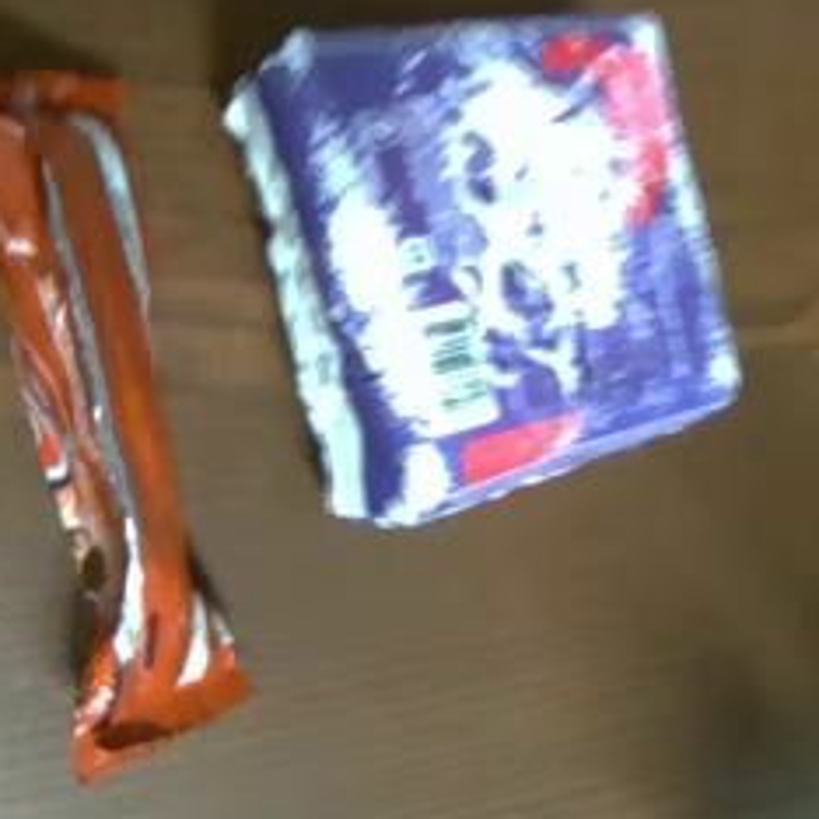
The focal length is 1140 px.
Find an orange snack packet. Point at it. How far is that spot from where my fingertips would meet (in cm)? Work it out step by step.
Where the fingertips would meet: at (484, 767), depth ~ 9.5 cm
Orange snack packet: at (162, 677), depth ~ 27.2 cm
Ahead = object depth - fingertip depth = 27.2 - 9.5 = 17.7 cm
Right of the fingertips ~ -7.9 cm
Down from the fingertips ~ 4.1 cm
Distance = sqrt(ahead**2 + right**2 + down**2) = sqrt(17.7**2 + (-7.9)**2 + 4.1**2) = 19.8 cm
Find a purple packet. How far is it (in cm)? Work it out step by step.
Location: (467, 152)
Edges: (431, 28), (552, 474)
Apparent size = sqrt((552 - 431)**2 + (474 - 28)**2) = 462 px
Actual size ~ 12.4 cm
Distance from the camera = focal length * actual size / apparent size = 1140 * 12.4 / 462 = 30.6 cm
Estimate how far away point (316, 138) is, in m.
0.285
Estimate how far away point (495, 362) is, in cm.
30.0
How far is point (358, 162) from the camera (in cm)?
28.8
